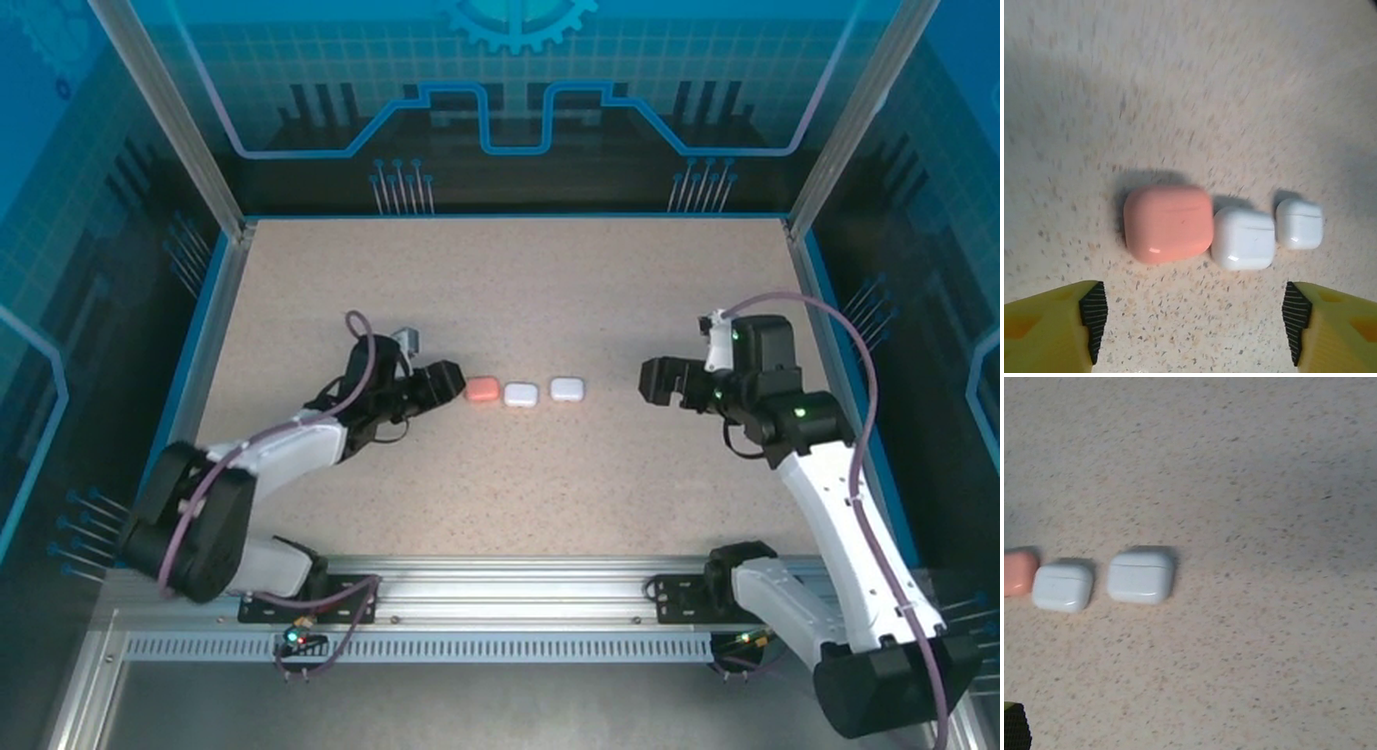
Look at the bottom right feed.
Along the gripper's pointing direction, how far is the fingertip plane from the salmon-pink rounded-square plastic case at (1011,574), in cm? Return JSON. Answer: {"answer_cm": 26.0}
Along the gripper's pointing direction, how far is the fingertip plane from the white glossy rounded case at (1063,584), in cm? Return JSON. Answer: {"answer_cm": 23.6}
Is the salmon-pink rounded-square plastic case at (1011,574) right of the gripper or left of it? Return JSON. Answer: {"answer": "left"}
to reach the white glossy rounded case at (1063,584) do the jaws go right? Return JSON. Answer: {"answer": false}
